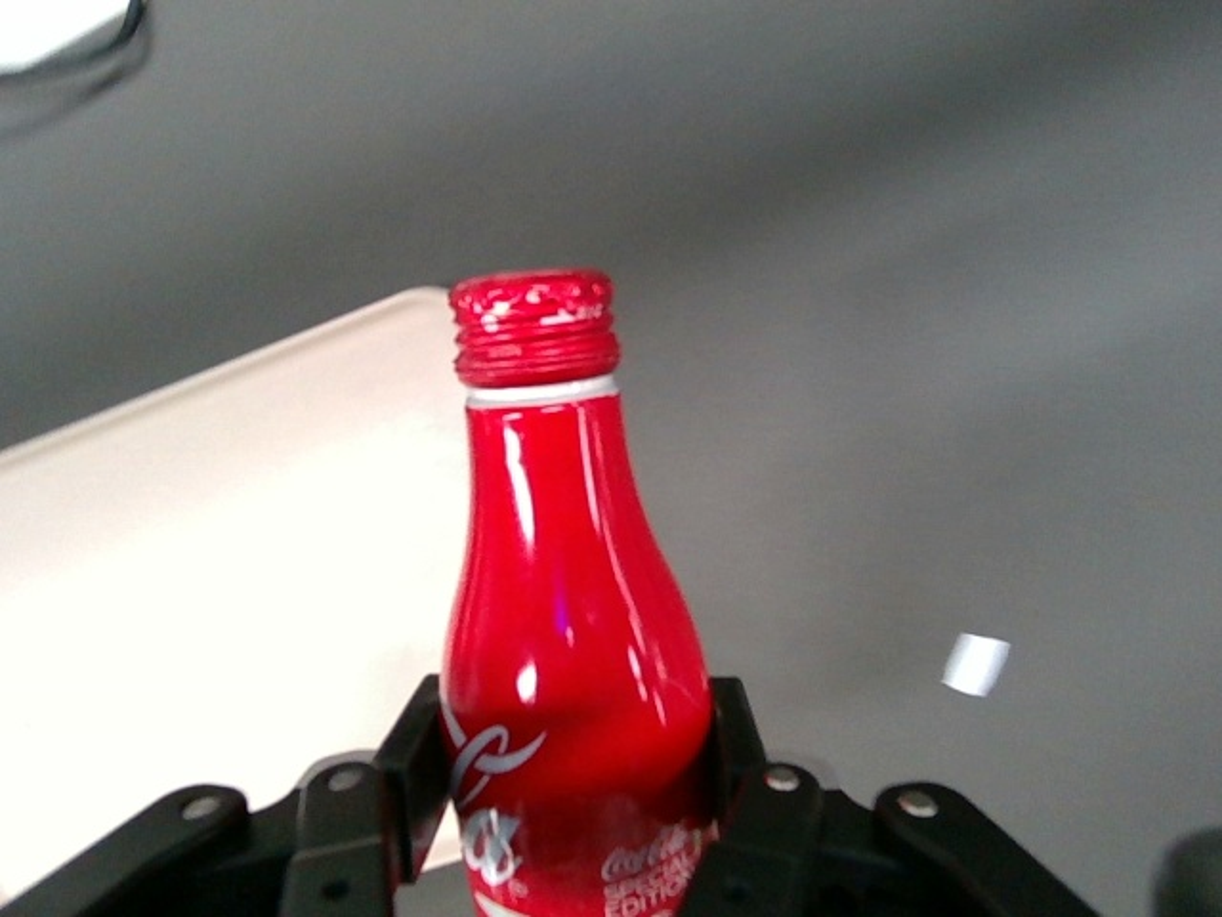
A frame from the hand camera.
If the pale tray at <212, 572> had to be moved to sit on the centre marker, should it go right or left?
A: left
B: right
B: right
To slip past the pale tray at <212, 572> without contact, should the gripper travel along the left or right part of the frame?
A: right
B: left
A: right
